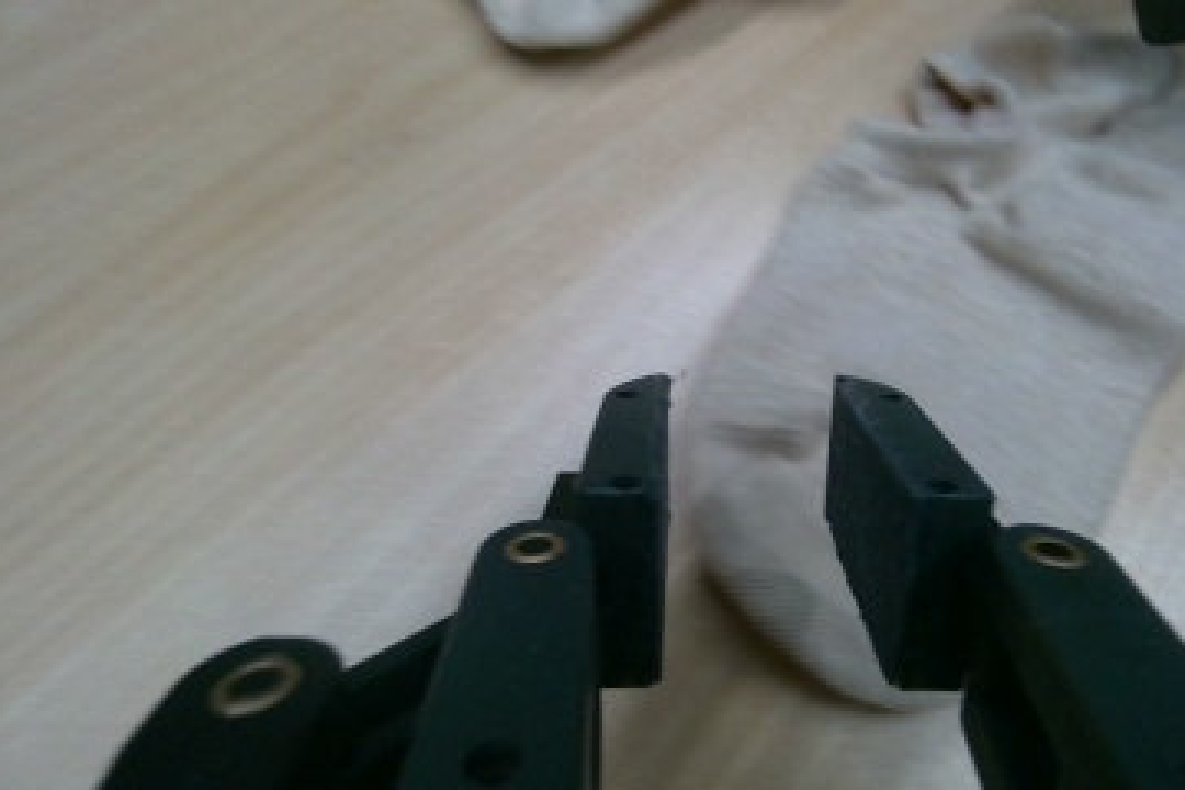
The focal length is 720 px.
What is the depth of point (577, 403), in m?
0.143
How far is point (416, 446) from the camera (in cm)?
13.7
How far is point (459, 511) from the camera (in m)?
0.131
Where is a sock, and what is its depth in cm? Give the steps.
Pixel: (985, 274)
Opposite edges: (773, 241), (1130, 445)
Size in pixels = sqrt((1130 - 773)**2 + (445 - 241)**2) = 411 px
Real size ~ 8.3 cm
Depth = focal length * real size / size in pixels = 720 * 8.3 / 411 = 14.5 cm
